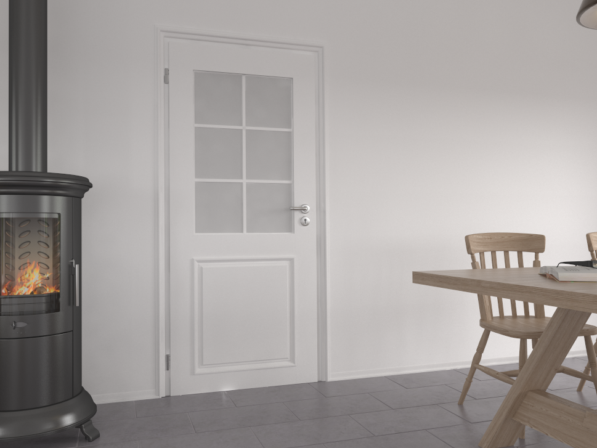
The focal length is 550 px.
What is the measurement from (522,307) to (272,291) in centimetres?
181

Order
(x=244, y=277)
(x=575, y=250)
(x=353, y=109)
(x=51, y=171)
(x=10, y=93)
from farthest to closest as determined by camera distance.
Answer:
(x=575, y=250)
(x=353, y=109)
(x=244, y=277)
(x=51, y=171)
(x=10, y=93)

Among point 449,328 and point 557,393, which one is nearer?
point 557,393

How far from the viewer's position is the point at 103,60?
2976 millimetres

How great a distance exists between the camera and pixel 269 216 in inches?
129

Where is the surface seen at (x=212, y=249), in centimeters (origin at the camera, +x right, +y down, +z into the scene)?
(-49, 15, 315)

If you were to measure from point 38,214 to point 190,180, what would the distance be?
3.14 feet

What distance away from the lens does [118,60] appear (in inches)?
118

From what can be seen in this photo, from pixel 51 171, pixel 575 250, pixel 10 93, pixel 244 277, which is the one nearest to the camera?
pixel 10 93

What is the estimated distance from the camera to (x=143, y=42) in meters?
3.04

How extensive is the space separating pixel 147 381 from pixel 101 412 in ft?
0.99

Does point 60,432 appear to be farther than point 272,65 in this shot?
No

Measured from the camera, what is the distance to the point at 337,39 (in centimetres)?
341

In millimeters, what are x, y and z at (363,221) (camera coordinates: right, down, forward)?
(411, -16, 3446)

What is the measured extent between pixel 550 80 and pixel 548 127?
34 cm

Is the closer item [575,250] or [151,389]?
[151,389]

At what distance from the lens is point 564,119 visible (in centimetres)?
396

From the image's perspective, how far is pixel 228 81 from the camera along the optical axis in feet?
10.6

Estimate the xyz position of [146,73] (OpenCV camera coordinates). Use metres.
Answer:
(-0.85, -0.84, 3.05)

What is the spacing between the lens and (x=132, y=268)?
300 cm

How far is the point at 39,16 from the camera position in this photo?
2484 mm

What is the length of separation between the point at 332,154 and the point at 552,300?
2033mm

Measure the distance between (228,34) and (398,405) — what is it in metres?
2.28
